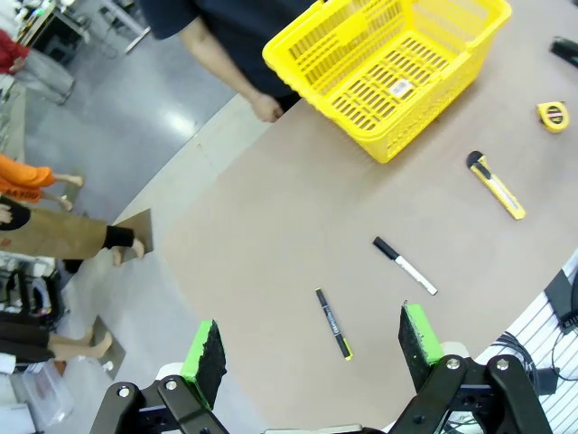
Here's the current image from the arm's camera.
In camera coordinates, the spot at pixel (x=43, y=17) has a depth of 273.0 cm.
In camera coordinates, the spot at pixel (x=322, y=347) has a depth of 53.5 cm.
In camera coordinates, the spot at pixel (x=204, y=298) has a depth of 64.2 cm.
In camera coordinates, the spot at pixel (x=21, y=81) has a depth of 242.4 cm.
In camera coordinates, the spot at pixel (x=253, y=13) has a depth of 61.3 cm.
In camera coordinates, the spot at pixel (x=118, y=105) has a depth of 246.6 cm.
